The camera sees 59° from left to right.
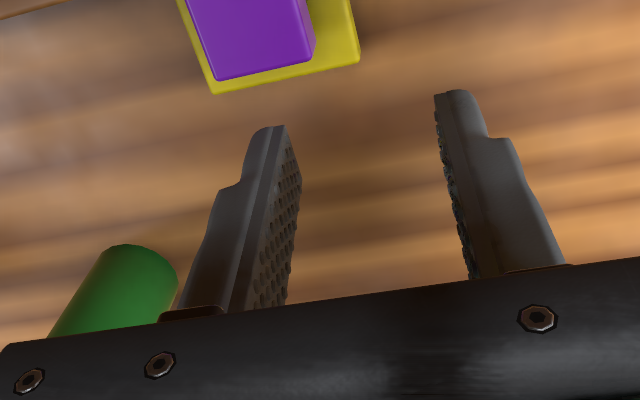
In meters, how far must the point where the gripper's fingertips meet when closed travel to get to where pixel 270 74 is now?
0.066

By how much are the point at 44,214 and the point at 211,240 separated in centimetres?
19.0

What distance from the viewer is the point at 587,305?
69 mm

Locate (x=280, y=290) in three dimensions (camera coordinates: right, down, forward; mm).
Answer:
(-9, 21, 128)

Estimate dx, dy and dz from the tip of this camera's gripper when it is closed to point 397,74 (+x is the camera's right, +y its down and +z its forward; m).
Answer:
(0.018, -0.032, 0.058)

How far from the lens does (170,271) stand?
0.937ft

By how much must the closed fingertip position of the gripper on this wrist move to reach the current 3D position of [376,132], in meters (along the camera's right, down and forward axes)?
(0.011, -0.011, 0.073)

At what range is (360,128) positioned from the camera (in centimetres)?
23.6

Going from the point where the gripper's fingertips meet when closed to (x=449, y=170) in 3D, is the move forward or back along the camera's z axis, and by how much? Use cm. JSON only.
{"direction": "back", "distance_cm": 3.7}

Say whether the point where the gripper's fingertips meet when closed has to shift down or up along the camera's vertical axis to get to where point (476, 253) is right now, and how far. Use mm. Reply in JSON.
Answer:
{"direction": "down", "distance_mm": 27}

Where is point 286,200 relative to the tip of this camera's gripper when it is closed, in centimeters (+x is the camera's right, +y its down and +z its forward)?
(-2.1, 1.8, -1.9)

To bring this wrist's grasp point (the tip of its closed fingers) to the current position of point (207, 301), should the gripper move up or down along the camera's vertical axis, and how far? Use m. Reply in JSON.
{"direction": "down", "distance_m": 0.037}

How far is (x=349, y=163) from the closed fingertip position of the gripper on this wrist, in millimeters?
82

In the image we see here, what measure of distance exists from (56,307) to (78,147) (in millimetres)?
109

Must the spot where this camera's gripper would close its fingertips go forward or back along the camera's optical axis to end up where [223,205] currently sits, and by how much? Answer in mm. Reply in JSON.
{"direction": "back", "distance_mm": 31}

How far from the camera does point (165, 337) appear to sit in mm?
83

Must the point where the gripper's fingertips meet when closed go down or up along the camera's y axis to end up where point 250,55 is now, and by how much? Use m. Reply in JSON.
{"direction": "up", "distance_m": 0.030}

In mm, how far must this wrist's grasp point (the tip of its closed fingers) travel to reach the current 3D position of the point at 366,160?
81

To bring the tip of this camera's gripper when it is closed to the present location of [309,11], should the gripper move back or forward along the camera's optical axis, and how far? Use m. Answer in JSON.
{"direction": "forward", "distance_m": 0.036}

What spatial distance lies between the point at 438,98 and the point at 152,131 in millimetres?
141
